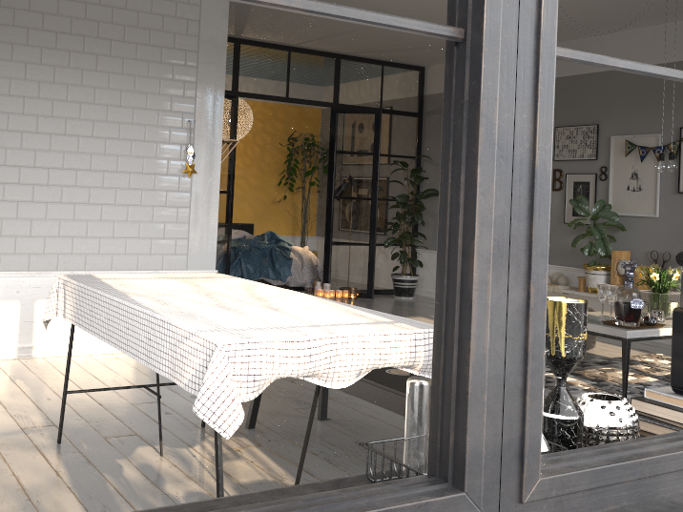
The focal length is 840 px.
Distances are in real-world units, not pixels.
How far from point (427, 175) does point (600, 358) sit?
14.8 feet

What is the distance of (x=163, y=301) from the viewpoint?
3.16 metres

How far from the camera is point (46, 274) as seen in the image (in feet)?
19.6

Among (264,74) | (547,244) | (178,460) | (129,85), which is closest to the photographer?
(547,244)

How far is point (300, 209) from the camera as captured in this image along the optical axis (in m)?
13.2

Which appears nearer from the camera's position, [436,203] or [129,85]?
[129,85]

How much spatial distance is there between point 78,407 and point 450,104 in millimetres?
4115

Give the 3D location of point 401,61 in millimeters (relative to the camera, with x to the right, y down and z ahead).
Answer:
(763, -2490, 10624)

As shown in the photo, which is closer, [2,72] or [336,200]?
[2,72]

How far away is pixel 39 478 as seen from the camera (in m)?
3.57

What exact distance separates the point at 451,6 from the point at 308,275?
9.71 m

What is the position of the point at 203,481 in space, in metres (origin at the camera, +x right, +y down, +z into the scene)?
(-0.57, 0.92, 3.60)

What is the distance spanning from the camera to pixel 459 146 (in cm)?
101

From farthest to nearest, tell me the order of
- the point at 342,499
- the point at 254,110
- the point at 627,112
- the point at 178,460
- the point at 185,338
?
the point at 254,110 → the point at 627,112 → the point at 178,460 → the point at 185,338 → the point at 342,499

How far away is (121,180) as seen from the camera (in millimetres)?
6192

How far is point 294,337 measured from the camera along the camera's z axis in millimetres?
2489

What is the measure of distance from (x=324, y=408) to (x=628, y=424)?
11.1ft

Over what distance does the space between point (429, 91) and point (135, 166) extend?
5.57 meters

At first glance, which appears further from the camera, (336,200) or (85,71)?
(336,200)

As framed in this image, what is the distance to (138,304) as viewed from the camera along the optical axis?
120 inches

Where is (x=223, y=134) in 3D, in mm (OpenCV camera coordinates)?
(-1304, -1339, 9283)

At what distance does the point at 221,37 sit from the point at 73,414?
322 centimetres

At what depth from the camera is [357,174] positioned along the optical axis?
10.3 m
